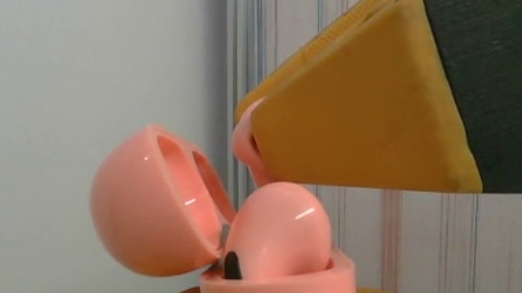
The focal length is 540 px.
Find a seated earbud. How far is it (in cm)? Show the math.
Position in the image: (280, 230)
Edges: (228, 235), (329, 225)
Apparent size = √((329 − 228)² + (235 − 225)²) = 101 px
True size ≈ 1.4 cm
Depth = focal length × true size / apparent size = 540 × 1.4 / 101 = 7.5 cm
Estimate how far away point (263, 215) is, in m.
0.07
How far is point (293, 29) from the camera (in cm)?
84.8
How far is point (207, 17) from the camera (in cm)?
90.6
